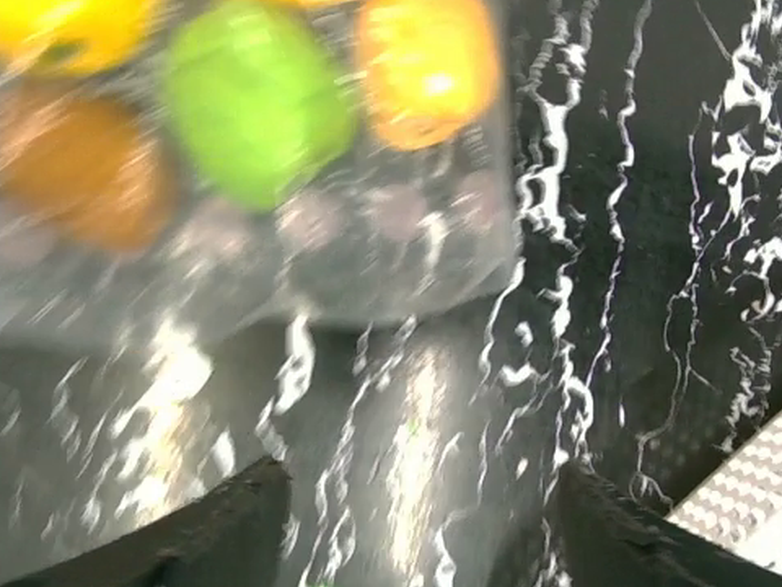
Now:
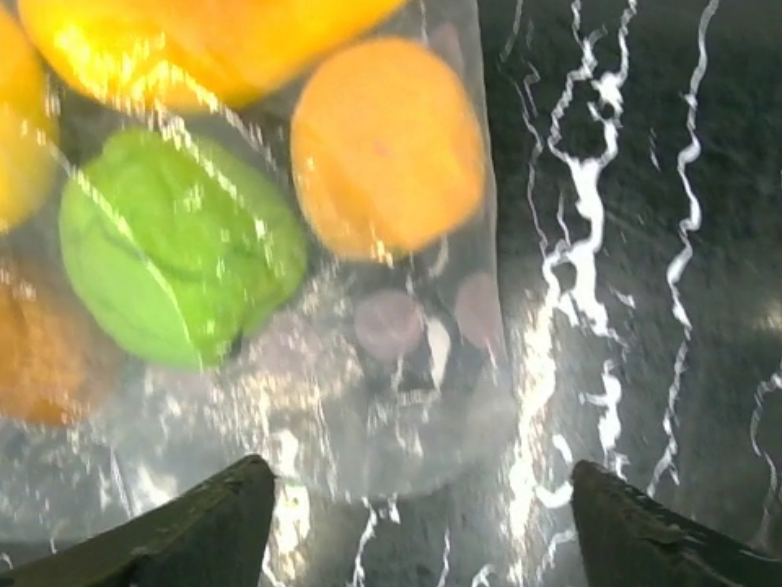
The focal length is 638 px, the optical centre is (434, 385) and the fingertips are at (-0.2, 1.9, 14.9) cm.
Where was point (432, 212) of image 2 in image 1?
[454, 104]
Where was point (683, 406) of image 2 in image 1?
[616, 306]
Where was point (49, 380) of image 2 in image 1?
[123, 201]
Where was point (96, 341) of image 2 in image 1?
[172, 170]
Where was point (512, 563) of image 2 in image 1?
[478, 433]
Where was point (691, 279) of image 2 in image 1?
[625, 205]
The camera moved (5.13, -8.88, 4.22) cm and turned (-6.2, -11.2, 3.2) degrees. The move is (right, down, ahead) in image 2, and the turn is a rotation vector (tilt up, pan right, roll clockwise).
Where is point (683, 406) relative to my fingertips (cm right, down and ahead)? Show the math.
Match in image 1: (616, 306)
Lens distortion: small
Corrected for the turn = (616, 306) rotated by (6.2, 11.2, -3.2) degrees = (759, 210)
Shift in y = 210 - 406 = -196 px
Pixels from centre = 210 - 385 = -175 px
Depth = (focal length * move down - pixels from centre * move ahead) / shift = (638 * (-8.88) - (-175) * 4.22) / (-196) = (-5665.44 - (-738.5)) / (-196) = -4926.94 / (-196) = 25.1 cm
Right of the camera = (x - centre x) * depth / focal length = (683 - 434) * 25.1 / 638 = 9.8 cm
Down from the camera = (y - centre y) * depth / focal length = (406 - 385) * 25.1 / 638 = 0.8 cm
Offset = (right, down, depth) - fingertips = (9.8, 0.8, 25.1) - (-0.2, 1.9, 14.9) = (10.0, -1.1, 10.2) cm
If I closed now, would that point be between the fingertips? no
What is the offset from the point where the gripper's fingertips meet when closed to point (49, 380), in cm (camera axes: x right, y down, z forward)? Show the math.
Match in image 1: (123, 201)
Lens distortion: small
Corrected for the turn = (123, 201) rotated by (6.2, 11.2, -3.2) degrees = (247, 154)
Shift in y = 154 - 380 = -226 px
Pixels from centre = 154 - 385 = -231 px
Depth = (focal length * move down - pixels from centre * move ahead) / shift = (638 * (-8.88) - (-231) * 4.22) / (-226) = (-5665.44 - (-974.82)) / (-226) = -4690.62 / (-226) = 20.8 cm
Right of the camera ~ -12.7 cm
Down from the camera ~ -0.2 cm
Offset = (right, down, depth) - fingertips = (-12.7, -0.2, 20.8) - (-0.2, 1.9, 14.9) = (-12.5, -2.1, 5.9) cm
If I closed now, would that point be between the fingertips? no
